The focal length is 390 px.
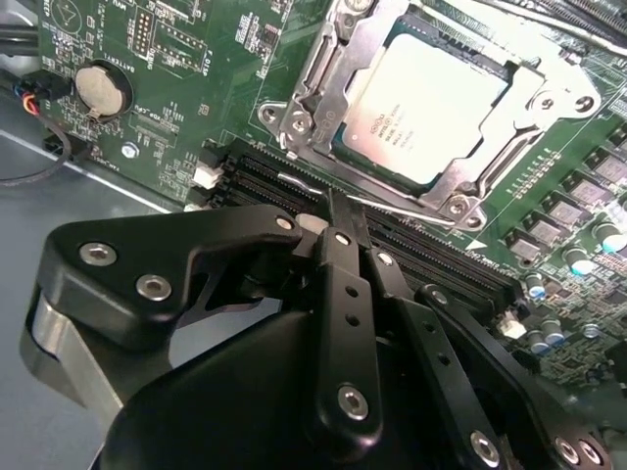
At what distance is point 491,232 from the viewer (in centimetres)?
16.5

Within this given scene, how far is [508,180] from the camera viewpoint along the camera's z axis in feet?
0.493

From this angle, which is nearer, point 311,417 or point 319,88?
point 311,417

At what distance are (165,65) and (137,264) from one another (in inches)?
4.28

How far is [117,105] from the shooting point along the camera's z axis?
0.158m

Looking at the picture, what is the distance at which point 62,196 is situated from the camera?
167 millimetres

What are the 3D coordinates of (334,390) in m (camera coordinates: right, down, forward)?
(0.004, 0.026, 0.064)

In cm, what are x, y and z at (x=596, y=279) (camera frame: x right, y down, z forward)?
(12.5, 2.0, 16.8)

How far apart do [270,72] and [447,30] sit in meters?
0.063

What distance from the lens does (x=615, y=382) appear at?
0.631 ft

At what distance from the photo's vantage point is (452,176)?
0.146 metres

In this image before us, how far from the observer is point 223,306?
105 millimetres

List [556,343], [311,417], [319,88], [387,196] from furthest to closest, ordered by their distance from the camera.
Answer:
[556,343] → [387,196] → [319,88] → [311,417]

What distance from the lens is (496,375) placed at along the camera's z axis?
0.312ft

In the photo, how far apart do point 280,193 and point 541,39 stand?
0.359 feet

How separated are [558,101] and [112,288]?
5.52 inches

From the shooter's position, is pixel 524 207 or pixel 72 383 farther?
pixel 524 207

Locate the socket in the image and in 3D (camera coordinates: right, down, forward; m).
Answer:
(323,92), at (0.004, -0.050, 0.138)
